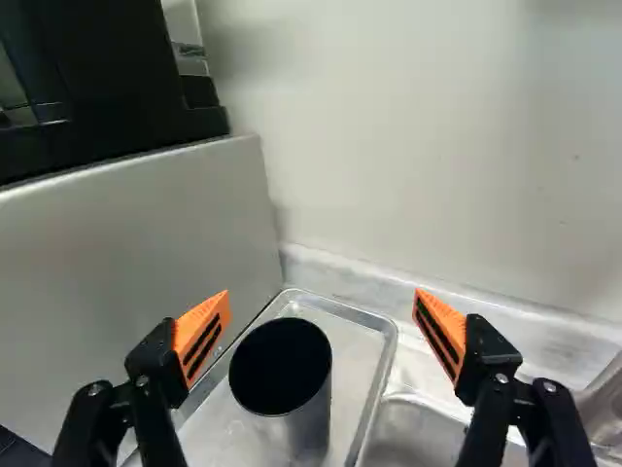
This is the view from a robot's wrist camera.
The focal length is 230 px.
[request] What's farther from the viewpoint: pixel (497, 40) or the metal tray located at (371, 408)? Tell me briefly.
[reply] Looks like the metal tray located at (371, 408).
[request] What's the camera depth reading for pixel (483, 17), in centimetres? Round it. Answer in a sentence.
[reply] Its depth is about 23 centimetres.
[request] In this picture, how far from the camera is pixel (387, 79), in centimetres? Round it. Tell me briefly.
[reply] 29 centimetres or so.
